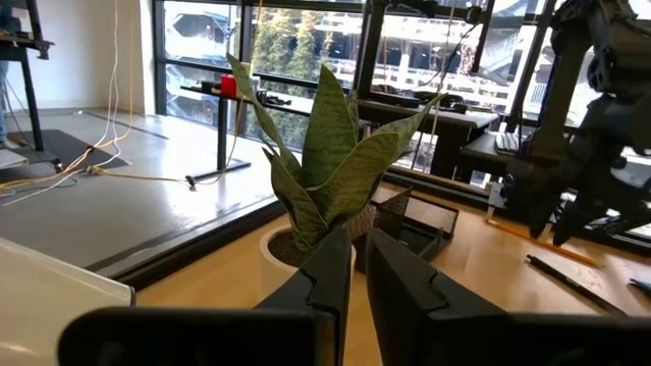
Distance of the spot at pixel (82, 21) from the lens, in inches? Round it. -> roughly 138 in
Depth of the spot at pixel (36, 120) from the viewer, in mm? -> roughly 2574 mm
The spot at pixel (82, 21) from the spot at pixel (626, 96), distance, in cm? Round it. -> roughly 458 cm
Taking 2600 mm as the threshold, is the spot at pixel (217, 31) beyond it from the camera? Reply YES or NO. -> YES
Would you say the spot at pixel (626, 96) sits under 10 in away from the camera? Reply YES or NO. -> NO
